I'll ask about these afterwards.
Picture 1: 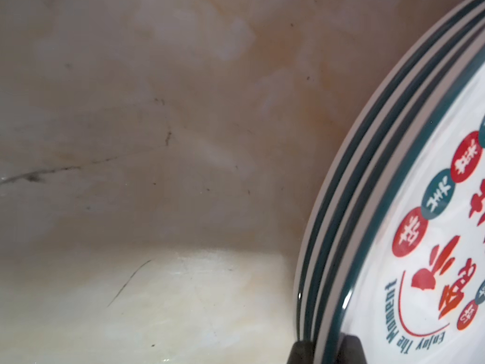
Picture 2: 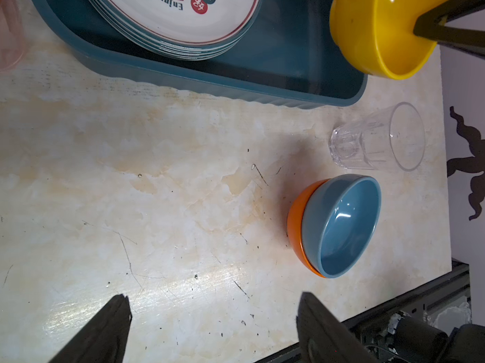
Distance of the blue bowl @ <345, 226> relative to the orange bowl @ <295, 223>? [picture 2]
0.090 metres
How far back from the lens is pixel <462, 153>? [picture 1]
0.098 metres
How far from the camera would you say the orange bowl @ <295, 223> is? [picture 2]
0.283 metres
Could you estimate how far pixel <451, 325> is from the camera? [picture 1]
0.146 metres
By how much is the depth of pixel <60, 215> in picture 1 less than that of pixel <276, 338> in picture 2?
0.230 metres
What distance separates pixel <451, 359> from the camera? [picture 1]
0.154 metres
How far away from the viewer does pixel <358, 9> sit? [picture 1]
0.095 metres
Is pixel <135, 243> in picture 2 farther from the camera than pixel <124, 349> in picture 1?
yes
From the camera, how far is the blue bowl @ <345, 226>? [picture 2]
0.332 metres
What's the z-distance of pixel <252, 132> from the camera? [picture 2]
0.308 metres
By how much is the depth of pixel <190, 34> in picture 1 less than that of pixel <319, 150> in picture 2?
0.289 metres
